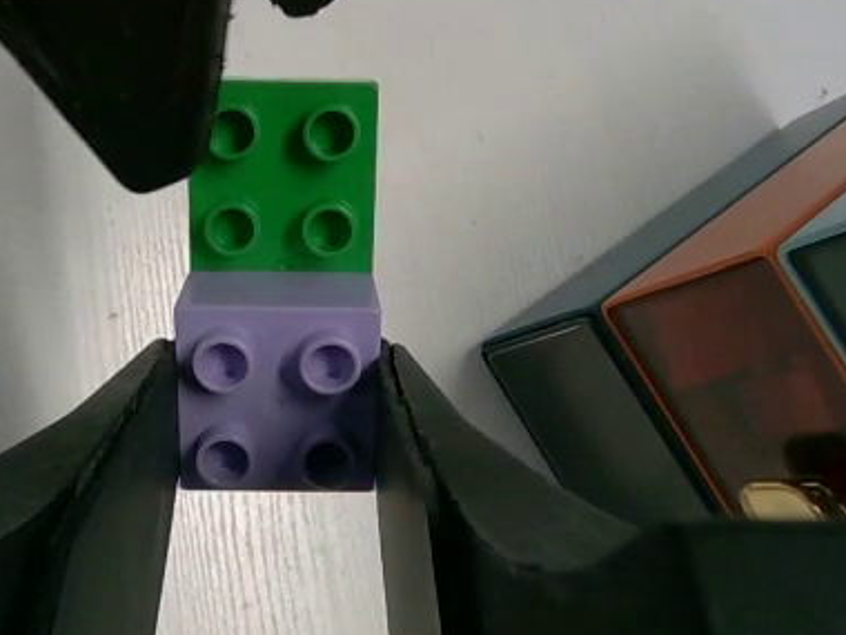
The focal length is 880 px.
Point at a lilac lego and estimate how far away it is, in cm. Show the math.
Position in the image: (279, 348)
Edge pixels: (278, 272), (278, 489)
Span in pixels = 489 - 272 = 217 px
Real span ~ 3.4 cm
Distance from the camera = focal length * real span / span in pixels = 880 * 3.4 / 217 = 13.8 cm
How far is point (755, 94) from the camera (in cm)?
45.6
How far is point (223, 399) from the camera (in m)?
0.133
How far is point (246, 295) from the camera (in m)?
0.135
